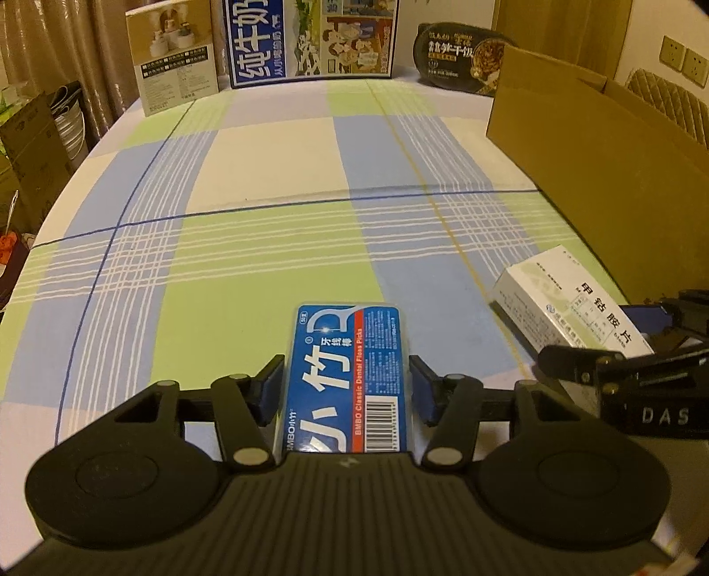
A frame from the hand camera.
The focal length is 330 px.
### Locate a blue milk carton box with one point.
[309, 40]

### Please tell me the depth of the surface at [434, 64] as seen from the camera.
Estimated at 17.9 inches.

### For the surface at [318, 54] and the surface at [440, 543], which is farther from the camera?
The surface at [318, 54] lies farther out.

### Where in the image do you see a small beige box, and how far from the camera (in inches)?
[177, 53], 14.2 inches

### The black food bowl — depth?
Maybe 17.3 inches.

